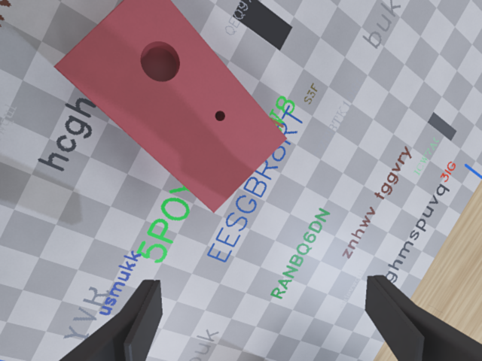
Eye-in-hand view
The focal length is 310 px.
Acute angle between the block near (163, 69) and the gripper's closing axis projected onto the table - 48 degrees
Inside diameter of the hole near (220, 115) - 0.2 inches
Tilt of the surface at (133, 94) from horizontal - 0 degrees
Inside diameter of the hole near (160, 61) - 0.6 inches
